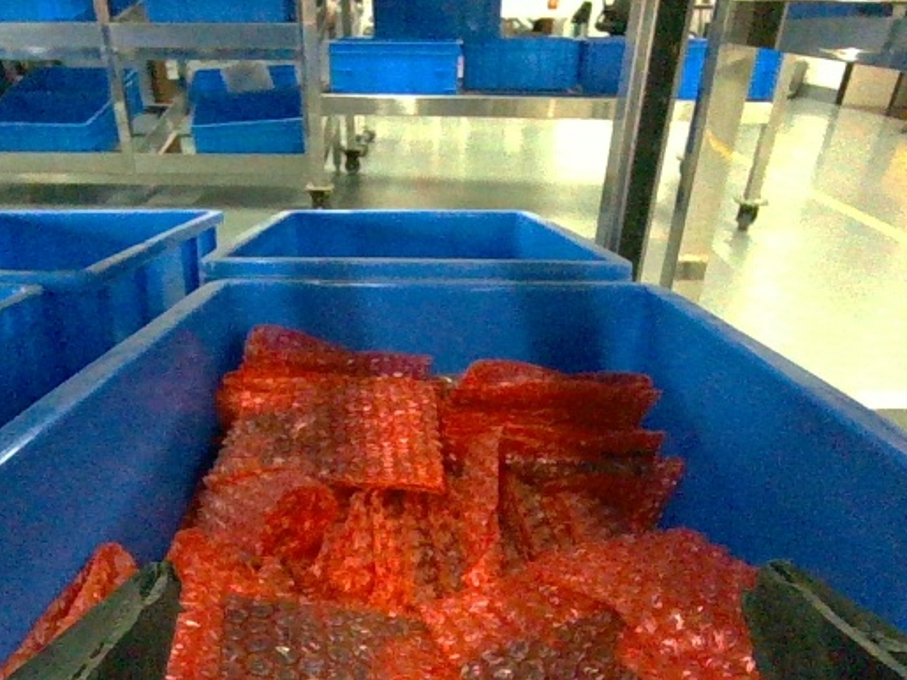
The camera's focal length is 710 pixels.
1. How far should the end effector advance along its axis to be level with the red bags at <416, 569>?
7.1 inches
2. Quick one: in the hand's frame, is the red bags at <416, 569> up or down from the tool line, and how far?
down by 6.3 inches
